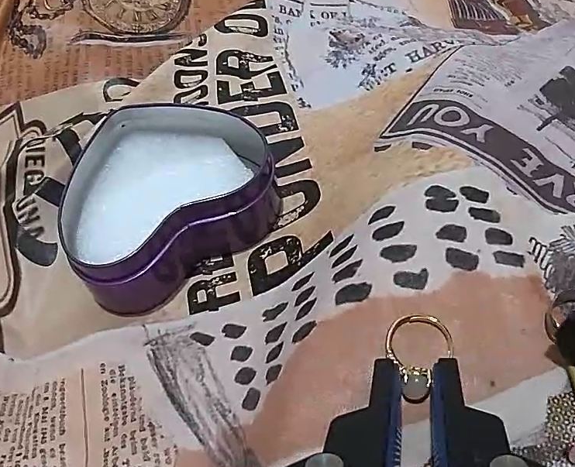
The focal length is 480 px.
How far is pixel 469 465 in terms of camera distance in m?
0.076

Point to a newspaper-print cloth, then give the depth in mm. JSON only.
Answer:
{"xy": [495, 128], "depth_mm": 187}

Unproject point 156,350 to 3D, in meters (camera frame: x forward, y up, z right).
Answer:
(0.183, -0.045, -0.054)

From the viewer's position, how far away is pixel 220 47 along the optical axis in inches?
12.04

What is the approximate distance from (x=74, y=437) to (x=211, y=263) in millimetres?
95

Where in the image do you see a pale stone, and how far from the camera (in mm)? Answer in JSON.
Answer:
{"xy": [418, 382], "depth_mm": 116}

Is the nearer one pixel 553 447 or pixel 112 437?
pixel 553 447

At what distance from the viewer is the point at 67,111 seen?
0.400 m

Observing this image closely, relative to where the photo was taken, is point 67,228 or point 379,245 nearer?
point 379,245

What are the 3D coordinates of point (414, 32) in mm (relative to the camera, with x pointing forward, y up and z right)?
(302, 141, 81)

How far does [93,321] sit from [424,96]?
18.7 cm

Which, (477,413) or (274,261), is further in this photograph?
(274,261)

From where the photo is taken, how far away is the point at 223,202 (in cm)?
19.5

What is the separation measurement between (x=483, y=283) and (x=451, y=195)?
0.125 ft

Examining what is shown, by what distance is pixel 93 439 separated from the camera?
0.153m

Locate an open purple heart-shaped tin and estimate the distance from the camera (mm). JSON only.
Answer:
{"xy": [170, 214], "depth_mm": 184}

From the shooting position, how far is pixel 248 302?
19.2 centimetres

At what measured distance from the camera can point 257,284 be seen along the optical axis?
0.645ft

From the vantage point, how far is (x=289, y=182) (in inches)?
9.16
